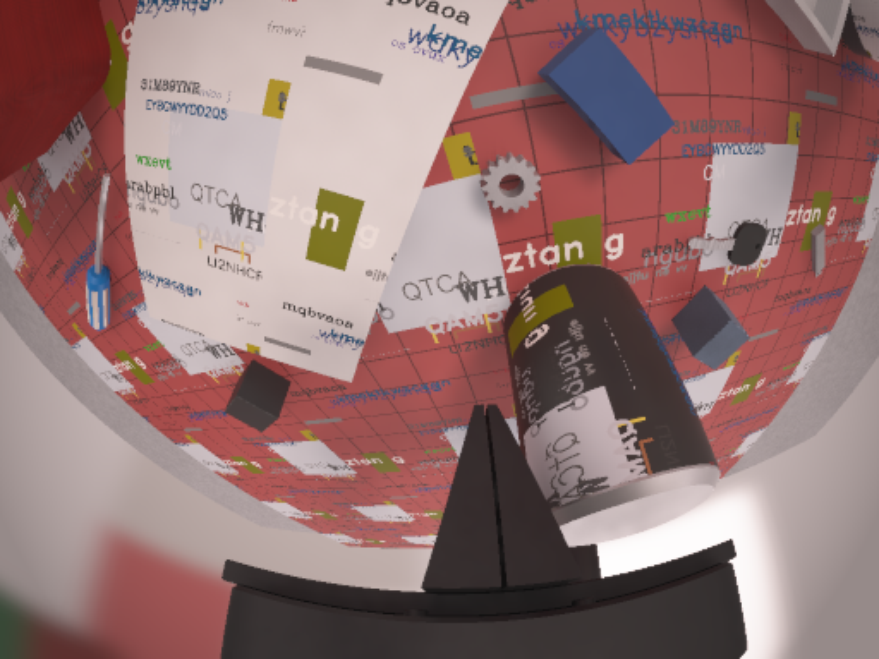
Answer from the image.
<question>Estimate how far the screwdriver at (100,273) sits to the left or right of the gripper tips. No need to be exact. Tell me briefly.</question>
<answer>About 9 in left.</answer>
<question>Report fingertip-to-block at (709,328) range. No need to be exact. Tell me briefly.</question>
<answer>About 6 in from the block at (709,328).</answer>
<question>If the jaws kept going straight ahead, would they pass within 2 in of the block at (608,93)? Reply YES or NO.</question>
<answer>NO</answer>
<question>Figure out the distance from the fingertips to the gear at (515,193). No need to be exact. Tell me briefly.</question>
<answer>approx 3 in</answer>
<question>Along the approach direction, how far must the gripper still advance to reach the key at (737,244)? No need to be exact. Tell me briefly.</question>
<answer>Estimated 3 in.</answer>
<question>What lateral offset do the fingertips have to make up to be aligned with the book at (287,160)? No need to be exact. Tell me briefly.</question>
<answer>Probably 3 in left.</answer>
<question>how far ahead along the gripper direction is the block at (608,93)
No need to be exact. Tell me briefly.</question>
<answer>Estimated 2 in.</answer>
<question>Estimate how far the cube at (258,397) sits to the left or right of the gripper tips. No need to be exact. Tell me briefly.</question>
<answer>Maybe 5 in left.</answer>
